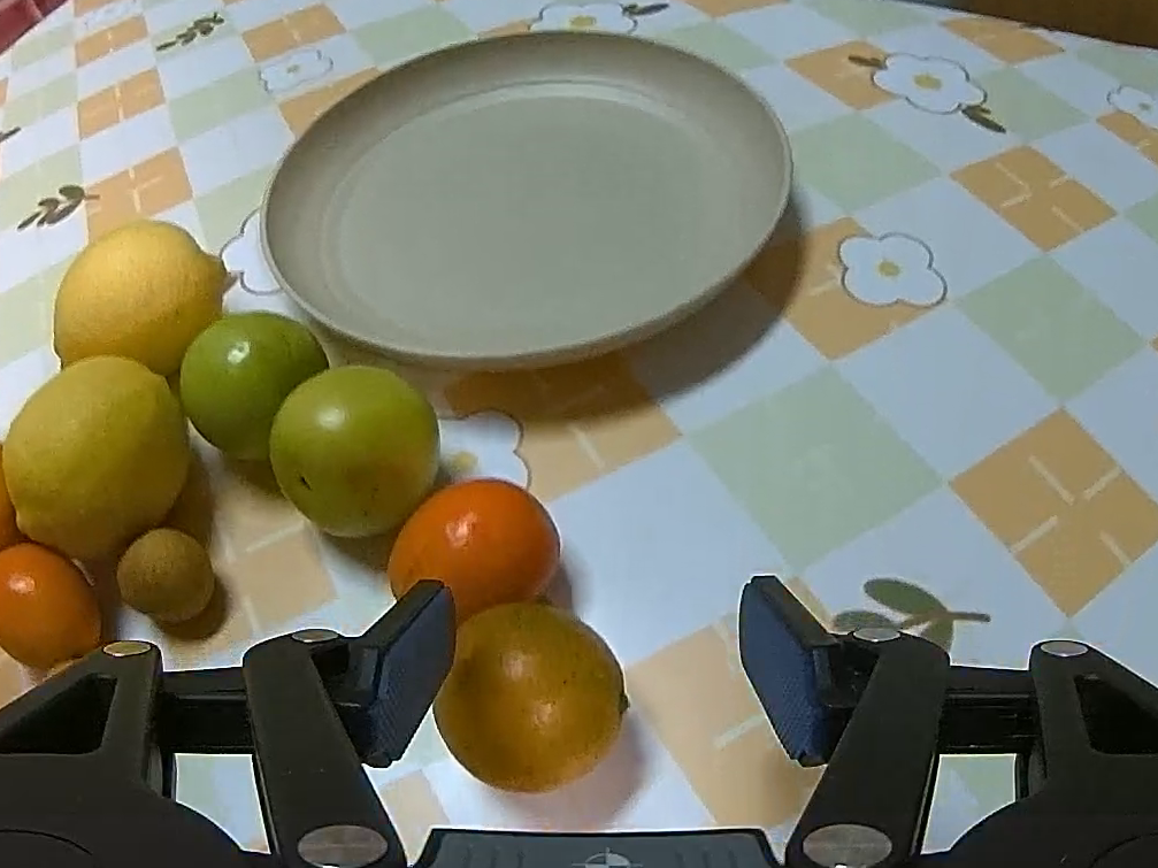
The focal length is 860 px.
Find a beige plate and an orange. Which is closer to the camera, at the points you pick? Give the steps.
Beige plate: at (530, 196), depth ≈ 32.5 cm
Orange: at (485, 538), depth ≈ 20.5 cm
Compare the depths: 20.5 < 32.5
Closer: orange
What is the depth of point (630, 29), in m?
0.419
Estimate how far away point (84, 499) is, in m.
0.209
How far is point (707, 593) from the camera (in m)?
0.225
